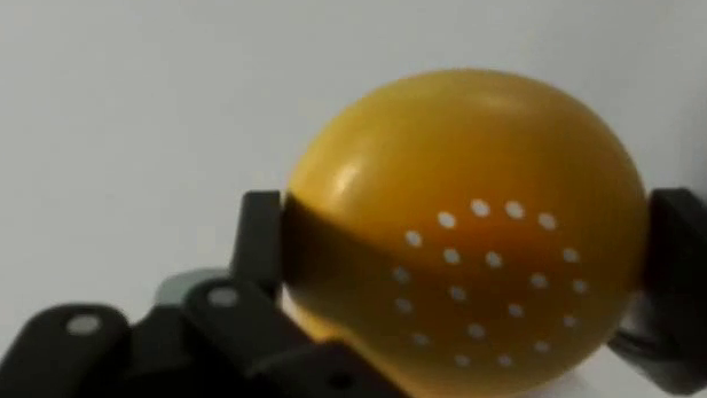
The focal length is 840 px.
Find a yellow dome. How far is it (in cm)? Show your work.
Location: (468, 215)
Opposite edges: (316, 139), (617, 323)
Size in pixels = √((617 − 316)² + (323 − 139)²) = 353 px
Physical size ≈ 6.7 cm
Depth = focal length × physical size / size in pixels = 840 × 6.7 / 353 = 15.9 cm
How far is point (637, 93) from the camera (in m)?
0.265
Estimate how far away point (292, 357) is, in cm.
9.9
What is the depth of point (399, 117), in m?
0.155
